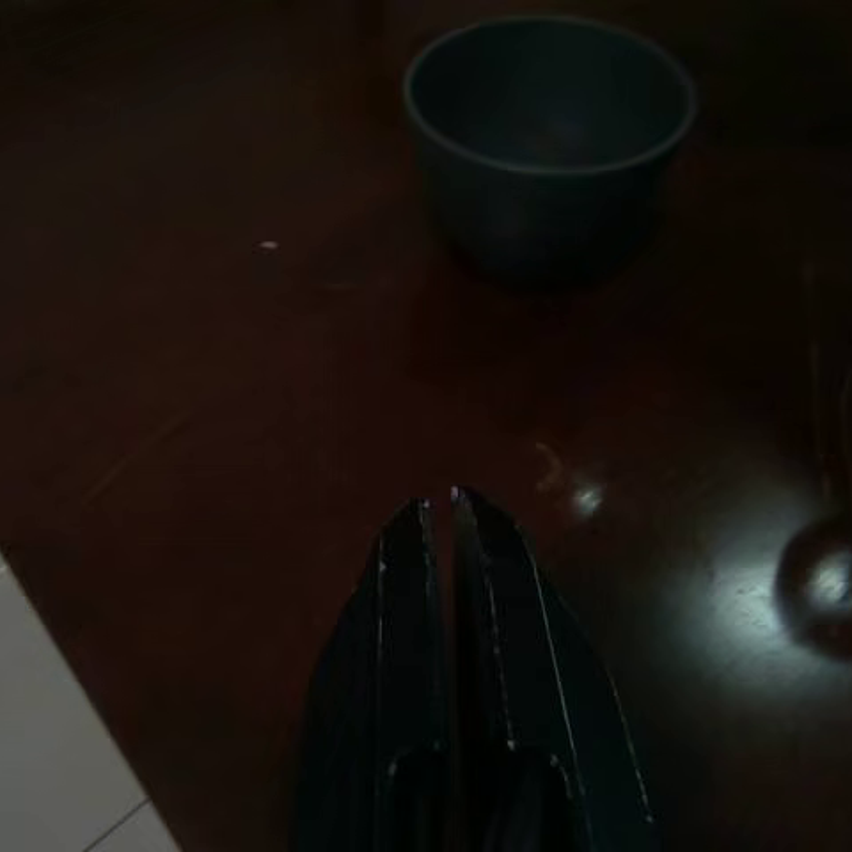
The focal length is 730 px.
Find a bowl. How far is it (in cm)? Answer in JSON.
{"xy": [547, 126], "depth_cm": 29.3}
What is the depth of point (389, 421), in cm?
25.2
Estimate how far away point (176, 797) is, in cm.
18.9
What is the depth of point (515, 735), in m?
0.067
